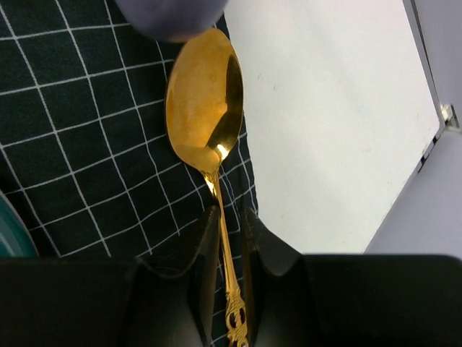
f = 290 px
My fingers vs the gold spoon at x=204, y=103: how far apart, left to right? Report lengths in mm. 11 mm to the left
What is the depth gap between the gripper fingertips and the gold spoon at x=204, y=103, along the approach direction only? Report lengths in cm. approximately 2.9 cm
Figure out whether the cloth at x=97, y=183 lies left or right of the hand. left
